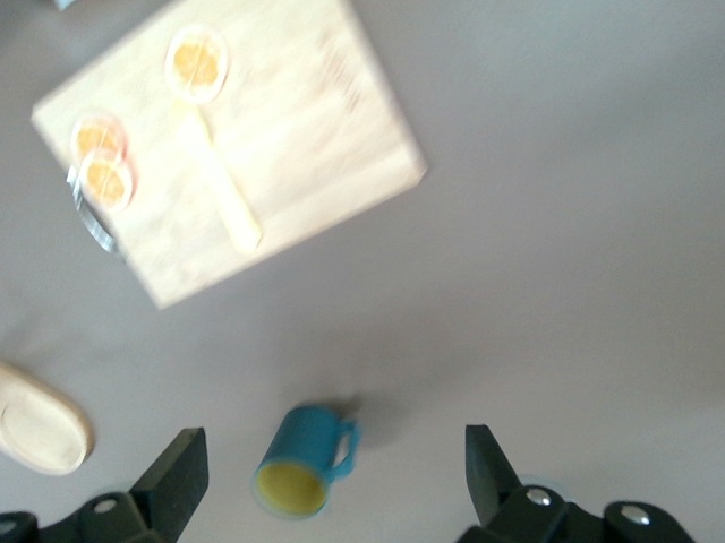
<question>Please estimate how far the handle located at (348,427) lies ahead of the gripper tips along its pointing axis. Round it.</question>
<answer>35 cm</answer>
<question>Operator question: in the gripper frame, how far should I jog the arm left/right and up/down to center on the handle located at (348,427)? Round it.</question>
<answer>1 cm to the left; 17 cm down</answer>
